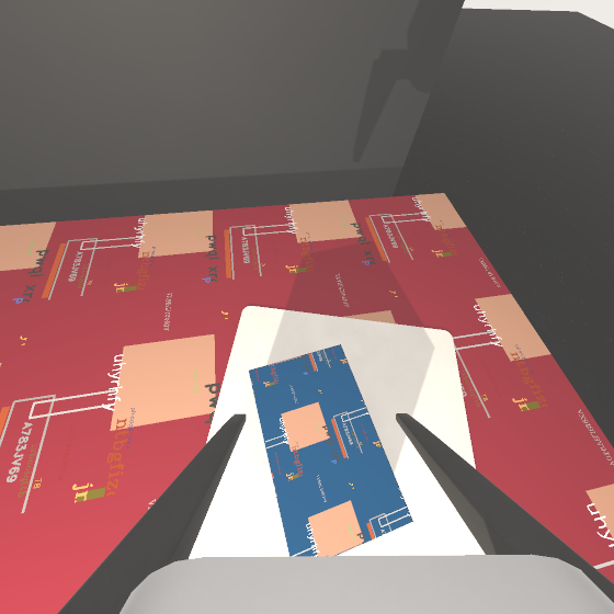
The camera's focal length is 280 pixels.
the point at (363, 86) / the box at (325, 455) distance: 55 cm
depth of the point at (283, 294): 35 cm
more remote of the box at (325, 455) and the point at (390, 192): the point at (390, 192)
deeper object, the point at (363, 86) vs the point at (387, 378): the point at (363, 86)
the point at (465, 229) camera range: 43 cm
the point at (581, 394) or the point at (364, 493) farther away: the point at (581, 394)
